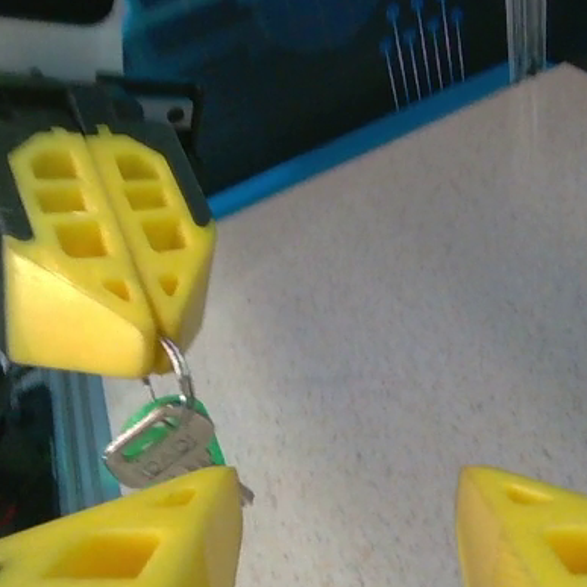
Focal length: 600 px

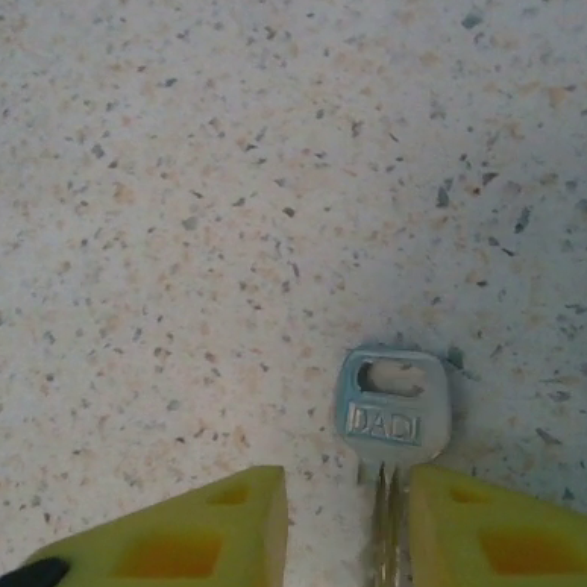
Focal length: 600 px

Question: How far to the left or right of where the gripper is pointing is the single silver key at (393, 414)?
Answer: 0.4 inches to the right.

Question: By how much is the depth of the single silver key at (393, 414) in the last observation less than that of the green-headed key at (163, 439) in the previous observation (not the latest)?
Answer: 0.9 inches.

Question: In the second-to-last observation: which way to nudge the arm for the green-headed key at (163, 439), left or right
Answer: Left.

